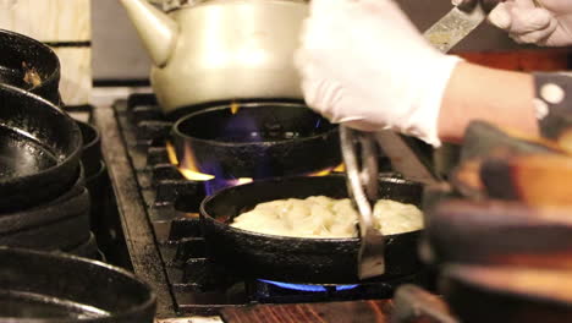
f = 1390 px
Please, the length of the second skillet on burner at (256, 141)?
0.19 metres
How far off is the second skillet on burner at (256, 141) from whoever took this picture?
1.73 metres
